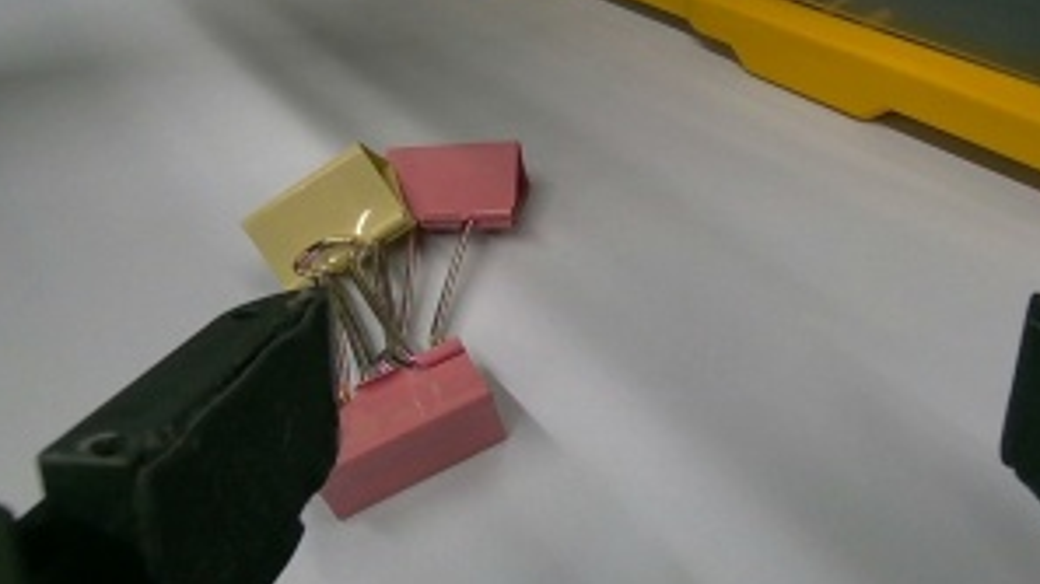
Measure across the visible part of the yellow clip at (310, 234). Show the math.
Physical size ≈ 4.1 cm
Opposite edges: (267, 263), (386, 183)
Size in pixels = √((386 - 267)² + (263 - 183)²) = 143 px
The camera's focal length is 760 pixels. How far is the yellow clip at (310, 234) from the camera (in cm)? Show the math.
Distance from the camera = focal length × physical size / size in pixels = 760 × 4.1 / 143 = 21.8 cm
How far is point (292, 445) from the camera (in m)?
0.077
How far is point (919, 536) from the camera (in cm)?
15.1
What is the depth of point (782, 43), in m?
0.254
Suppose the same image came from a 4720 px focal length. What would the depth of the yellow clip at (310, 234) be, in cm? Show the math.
Distance from the camera = focal length × physical size / size in pixels = 4720 × 4.1 / 143 = 135.3 cm
